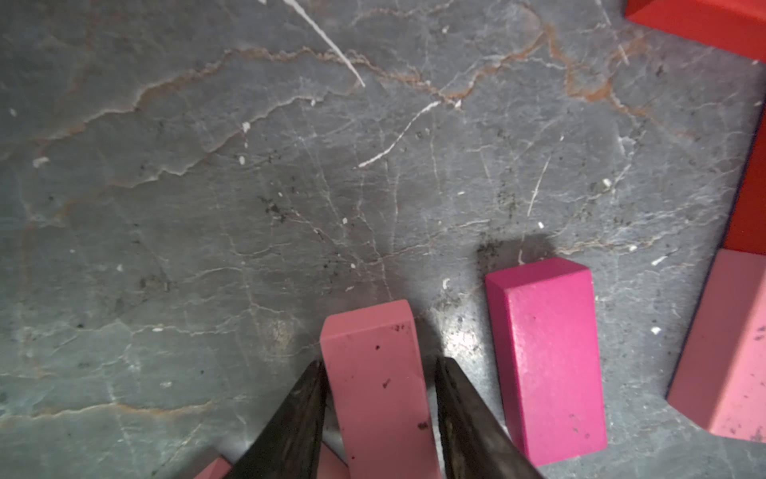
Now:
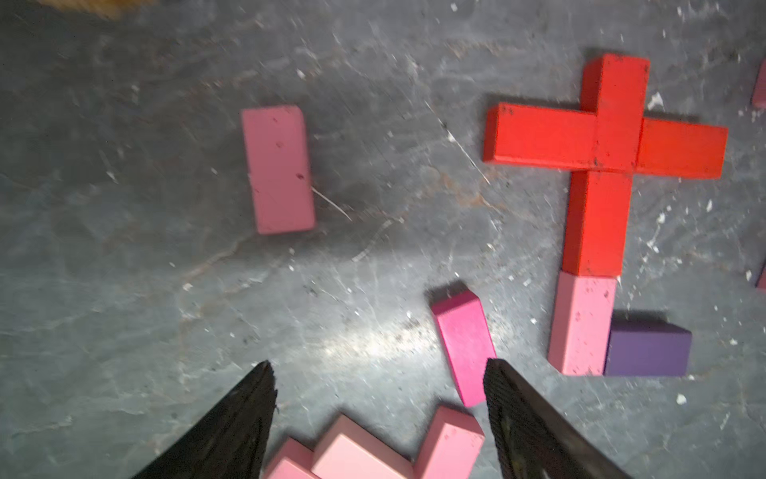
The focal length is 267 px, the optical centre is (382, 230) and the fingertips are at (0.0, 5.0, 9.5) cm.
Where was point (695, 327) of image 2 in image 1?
out of view
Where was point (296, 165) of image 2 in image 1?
out of view
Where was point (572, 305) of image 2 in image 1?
[754, 313]
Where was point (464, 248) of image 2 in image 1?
[561, 178]
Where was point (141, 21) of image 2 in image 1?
out of view
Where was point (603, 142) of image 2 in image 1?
out of view
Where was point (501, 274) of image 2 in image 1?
[618, 237]
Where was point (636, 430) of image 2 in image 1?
out of view
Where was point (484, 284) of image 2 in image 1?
[585, 251]
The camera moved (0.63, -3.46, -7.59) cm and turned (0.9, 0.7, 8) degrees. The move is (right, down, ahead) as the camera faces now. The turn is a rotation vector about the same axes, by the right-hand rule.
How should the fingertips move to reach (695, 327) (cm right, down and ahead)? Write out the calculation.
In image 1: out of view, so can't triangulate
Estimated depth ≈ 19.3 cm
Right of the camera ≈ 22.7 cm
Down from the camera ≈ 6.6 cm
Offset = (right, down, depth) − fingertips = (22.7, 6.6, 19.3) − (0.0, 5.0, 9.5) = (22.7, 1.6, 9.8) cm
Would closing now pinch that exact spot? no
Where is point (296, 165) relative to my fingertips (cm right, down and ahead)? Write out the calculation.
In image 1: out of view, so can't triangulate
Estimated depth ≈ 14.0 cm
Right of the camera ≈ -4.5 cm
Down from the camera ≈ -3.2 cm
Offset = (right, down, depth) − fingertips = (-4.5, -3.2, 14.0) − (0.0, 5.0, 9.5) = (-4.5, -8.2, 4.5) cm
Would closing now pinch that exact spot? no
